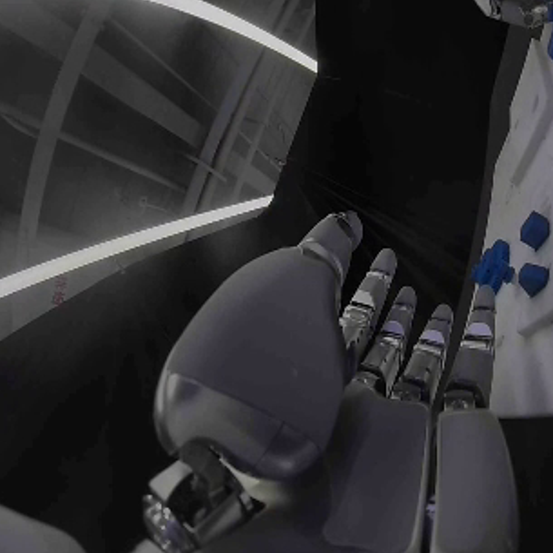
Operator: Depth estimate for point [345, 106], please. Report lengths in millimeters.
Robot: 1334 mm
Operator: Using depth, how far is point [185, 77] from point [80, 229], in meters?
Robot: 1.567 m
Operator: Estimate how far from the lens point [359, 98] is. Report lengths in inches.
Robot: 49.6 in
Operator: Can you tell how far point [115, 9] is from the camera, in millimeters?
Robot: 1282 mm
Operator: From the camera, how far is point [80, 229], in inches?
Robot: 78.5 in
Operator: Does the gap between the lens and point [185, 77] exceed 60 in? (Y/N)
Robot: Y
